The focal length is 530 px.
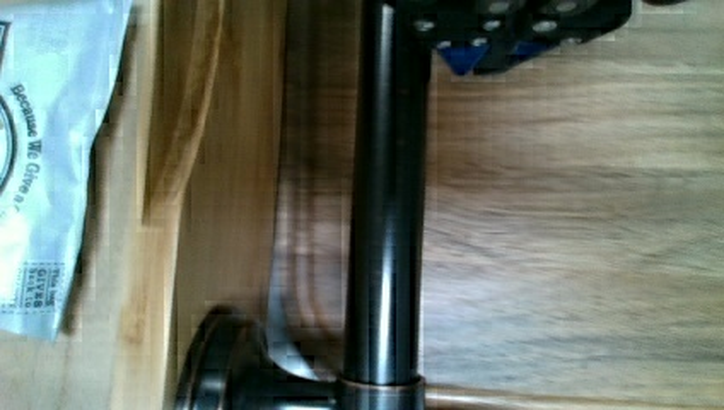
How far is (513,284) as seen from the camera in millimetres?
213

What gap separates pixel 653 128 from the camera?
0.707ft

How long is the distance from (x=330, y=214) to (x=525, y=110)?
9.4 cm

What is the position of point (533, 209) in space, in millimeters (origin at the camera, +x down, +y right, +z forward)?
(4, 67, 216)

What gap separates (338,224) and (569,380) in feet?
0.366

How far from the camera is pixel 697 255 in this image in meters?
0.208

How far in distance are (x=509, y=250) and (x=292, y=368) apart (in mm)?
103

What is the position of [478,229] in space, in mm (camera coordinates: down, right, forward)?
(13, 45, 216)

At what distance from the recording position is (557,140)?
0.716 ft

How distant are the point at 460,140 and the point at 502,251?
49 mm

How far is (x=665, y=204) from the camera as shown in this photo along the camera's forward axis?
0.695ft

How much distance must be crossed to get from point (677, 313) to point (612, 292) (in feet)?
0.083

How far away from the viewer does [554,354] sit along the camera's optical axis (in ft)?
0.684

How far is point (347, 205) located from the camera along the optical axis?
230mm

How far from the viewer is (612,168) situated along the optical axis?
215 mm

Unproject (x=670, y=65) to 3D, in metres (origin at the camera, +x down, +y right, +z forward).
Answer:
(-0.055, 0.123, 0.217)

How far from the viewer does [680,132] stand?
214 millimetres

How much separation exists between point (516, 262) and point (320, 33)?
0.132 metres
